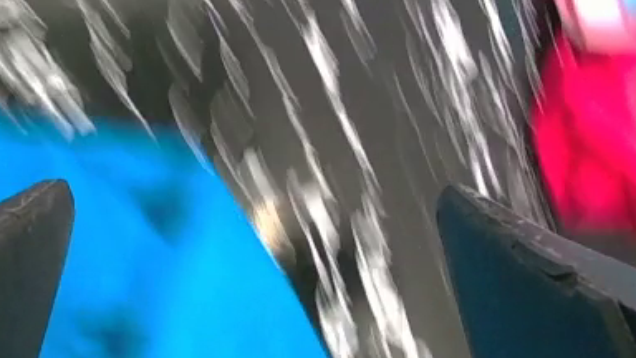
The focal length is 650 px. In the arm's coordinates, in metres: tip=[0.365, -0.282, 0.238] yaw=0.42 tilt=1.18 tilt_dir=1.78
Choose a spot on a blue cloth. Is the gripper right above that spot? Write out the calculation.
Blue cloth: at (111, 333)
Where the gripper would land: (77, 254)
Offset right in the picture: about 0.018 m
Offset up in the picture: about -0.038 m
Picture right, in the arm's axes = (cos(yaw), sin(yaw)) = (cos(0.42), sin(0.42)) = (0.913, 0.408)
Picture up, in the arm's axes = (-sin(yaw), cos(yaw)) = (-0.408, 0.913)
Move = offset right * picture right + offset up * picture up = 0.018 * (0.913, 0.408) + (-0.038) * (-0.408, 0.913) = (0.032, -0.027) m
New position = tip + move = (0.365, -0.282) + (0.032, -0.027) = (0.397, -0.309) m
Length of the move = sqrt(0.032^2 + (-0.027)^2) = 0.042 m
Lined up (within 0.02 m)? 0.042 >= 0.02, so no
